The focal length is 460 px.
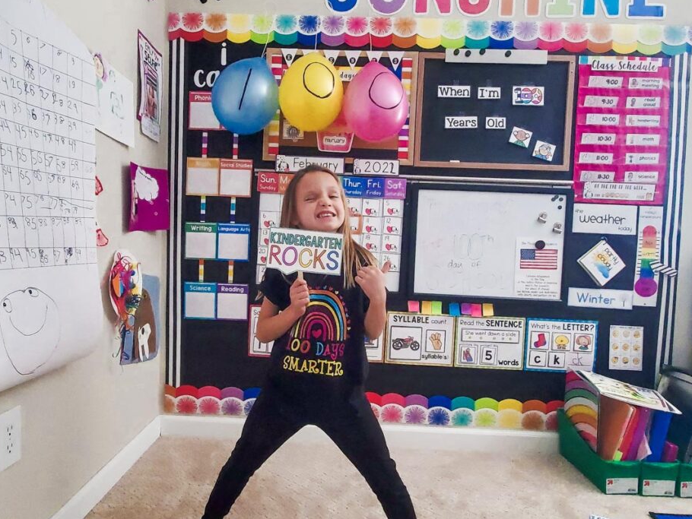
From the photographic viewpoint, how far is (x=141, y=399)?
71.9 inches

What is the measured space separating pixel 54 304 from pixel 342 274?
28.9 inches

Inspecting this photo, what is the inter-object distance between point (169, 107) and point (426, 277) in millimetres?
1317

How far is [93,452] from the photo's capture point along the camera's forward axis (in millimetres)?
1487

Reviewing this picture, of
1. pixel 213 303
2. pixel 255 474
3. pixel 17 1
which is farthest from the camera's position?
pixel 213 303

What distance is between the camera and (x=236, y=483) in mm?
1259

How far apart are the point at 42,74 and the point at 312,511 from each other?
58.3 inches

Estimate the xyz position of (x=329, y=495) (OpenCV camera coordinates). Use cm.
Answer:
(-6, 82, 159)

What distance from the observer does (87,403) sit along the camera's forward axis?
1.45 metres

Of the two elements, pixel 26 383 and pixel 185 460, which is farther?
pixel 185 460

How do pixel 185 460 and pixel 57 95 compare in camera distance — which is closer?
pixel 57 95

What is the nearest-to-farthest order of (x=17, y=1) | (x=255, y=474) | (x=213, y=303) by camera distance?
(x=17, y=1)
(x=255, y=474)
(x=213, y=303)

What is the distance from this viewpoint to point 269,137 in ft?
6.38

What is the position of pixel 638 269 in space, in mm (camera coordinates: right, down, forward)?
(1244, 42, 1949)

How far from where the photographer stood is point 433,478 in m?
1.73

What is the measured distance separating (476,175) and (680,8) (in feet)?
3.56

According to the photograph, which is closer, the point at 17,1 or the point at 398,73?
the point at 17,1

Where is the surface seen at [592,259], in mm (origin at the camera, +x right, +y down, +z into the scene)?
(1049, 0, 1952)

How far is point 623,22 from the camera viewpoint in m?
1.93

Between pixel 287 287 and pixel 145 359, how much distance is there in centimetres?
84

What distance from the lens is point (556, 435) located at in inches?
77.6

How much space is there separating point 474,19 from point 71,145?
1617 millimetres

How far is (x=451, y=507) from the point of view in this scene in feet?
5.08
